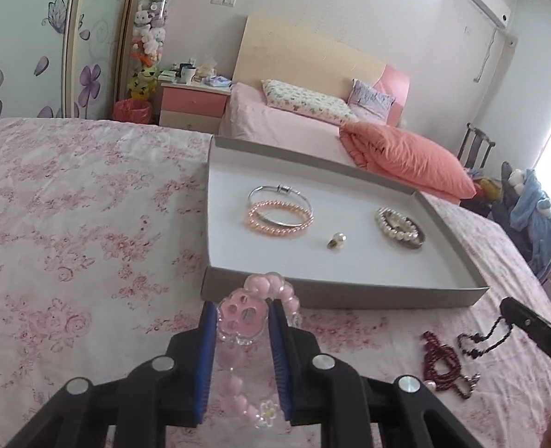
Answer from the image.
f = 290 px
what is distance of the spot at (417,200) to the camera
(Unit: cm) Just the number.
42

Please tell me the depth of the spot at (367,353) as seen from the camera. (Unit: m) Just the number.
0.19

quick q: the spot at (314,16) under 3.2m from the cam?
Yes.

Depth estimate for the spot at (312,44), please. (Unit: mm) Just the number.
1861

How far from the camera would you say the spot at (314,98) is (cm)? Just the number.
187

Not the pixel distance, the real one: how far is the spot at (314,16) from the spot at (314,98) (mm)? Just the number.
720

